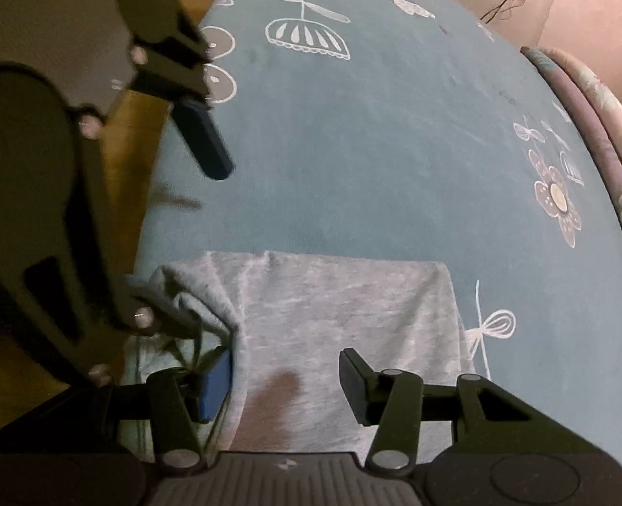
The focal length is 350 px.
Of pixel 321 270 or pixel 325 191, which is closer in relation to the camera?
pixel 321 270

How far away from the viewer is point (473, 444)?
0.057 m

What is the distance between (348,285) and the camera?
0.228 meters

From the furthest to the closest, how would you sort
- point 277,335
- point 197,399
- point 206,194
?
1. point 206,194
2. point 277,335
3. point 197,399

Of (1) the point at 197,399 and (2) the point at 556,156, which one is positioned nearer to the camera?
(1) the point at 197,399

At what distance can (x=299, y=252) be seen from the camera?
0.234 metres

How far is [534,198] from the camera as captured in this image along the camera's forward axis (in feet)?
1.404

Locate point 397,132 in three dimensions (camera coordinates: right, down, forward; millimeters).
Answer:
(88, -122, 337)

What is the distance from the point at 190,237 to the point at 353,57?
0.997ft

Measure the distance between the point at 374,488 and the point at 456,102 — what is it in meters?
0.497

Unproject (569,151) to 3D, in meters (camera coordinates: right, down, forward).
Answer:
(0.601, -0.242, 0.633)

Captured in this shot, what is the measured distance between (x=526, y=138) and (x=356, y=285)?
1.630 feet

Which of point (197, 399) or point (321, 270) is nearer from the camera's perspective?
point (197, 399)

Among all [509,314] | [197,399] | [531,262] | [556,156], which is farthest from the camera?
[556,156]

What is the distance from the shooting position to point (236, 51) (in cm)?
29.8

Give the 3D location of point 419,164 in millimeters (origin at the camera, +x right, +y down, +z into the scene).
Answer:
(108, -87, 331)

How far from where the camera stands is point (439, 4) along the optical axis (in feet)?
2.205

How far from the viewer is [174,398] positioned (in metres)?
0.078

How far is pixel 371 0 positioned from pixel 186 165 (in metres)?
0.496

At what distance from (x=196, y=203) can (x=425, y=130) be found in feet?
0.876

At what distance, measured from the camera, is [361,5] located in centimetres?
46.1

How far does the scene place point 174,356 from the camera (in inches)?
6.57
